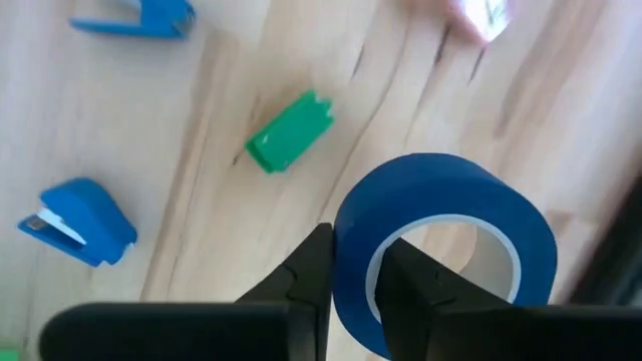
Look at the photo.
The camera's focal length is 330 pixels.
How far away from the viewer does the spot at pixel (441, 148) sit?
The camera is 162 millimetres from the spot at pixel (441, 148).
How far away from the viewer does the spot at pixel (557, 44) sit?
The camera is 158 millimetres from the spot at pixel (557, 44).
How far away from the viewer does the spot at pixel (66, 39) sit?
The camera is 125 millimetres from the spot at pixel (66, 39).
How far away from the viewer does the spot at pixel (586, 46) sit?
The camera is 161 millimetres from the spot at pixel (586, 46).
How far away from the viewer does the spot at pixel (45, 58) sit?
The camera is 126 millimetres from the spot at pixel (45, 58).
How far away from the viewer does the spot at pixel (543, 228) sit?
The camera is 91 millimetres from the spot at pixel (543, 228).
